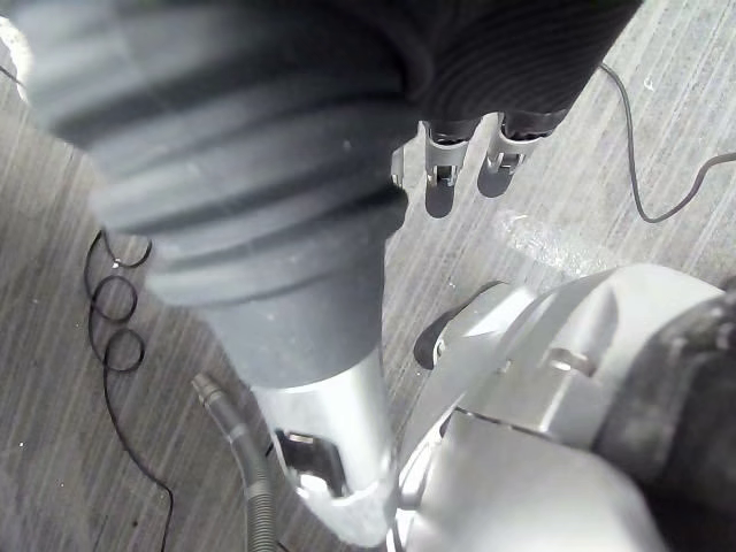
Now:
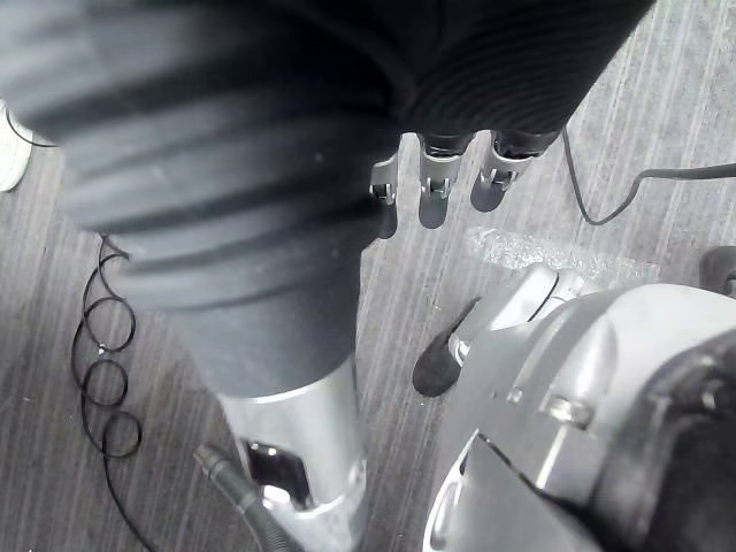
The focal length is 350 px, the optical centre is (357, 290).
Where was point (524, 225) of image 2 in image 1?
[557, 217]
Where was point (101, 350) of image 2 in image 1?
[116, 264]
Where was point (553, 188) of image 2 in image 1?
[595, 183]
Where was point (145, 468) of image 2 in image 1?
[142, 386]
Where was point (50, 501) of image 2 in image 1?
[46, 401]
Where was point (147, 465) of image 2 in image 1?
[145, 383]
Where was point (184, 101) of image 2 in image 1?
on the gripper
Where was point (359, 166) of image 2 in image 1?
on the gripper
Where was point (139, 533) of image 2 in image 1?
[128, 444]
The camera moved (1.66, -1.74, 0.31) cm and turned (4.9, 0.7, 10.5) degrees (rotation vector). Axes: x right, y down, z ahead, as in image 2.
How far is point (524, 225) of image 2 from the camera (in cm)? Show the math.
Match in image 1: (557, 217)
Lens distortion: small
With the camera's turn undone = (557, 217) rotated by (-4.9, -0.7, -10.5) degrees = (534, 214)
Shift in y = 214 - 225 = -11 px
Pixels from centre = 214 - 290 = -76 px
Depth = (focal length * move down - pixels from centre * move ahead) / shift = (350 * (-1.74) - (-76) * 0.31) / (-11) = (-609 - (-23.56)) / (-11) = -585.44 / (-11) = 53.2 cm
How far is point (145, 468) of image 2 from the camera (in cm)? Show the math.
Match in image 1: (142, 386)
Lens distortion: small
With the camera's turn undone = (142, 386) rotated by (-4.9, -0.7, -10.5) degrees = (154, 460)
Shift in x = 154 - 145 = 9 px, too small to triangulate
Depth ~ 72.5 cm
